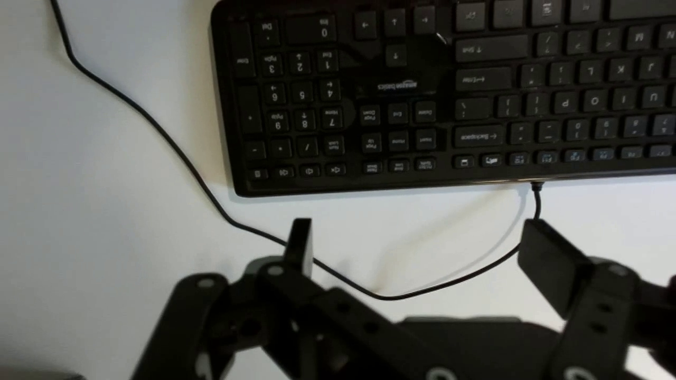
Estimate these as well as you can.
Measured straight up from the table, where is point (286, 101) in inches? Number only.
0.6
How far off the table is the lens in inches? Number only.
11.4
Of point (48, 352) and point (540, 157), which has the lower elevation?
point (48, 352)
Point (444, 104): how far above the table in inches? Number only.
0.6
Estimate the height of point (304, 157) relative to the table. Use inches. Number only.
0.7
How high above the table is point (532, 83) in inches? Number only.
0.7
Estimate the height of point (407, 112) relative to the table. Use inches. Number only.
0.7
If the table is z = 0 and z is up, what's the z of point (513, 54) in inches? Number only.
0.6
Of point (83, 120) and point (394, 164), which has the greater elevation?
point (394, 164)
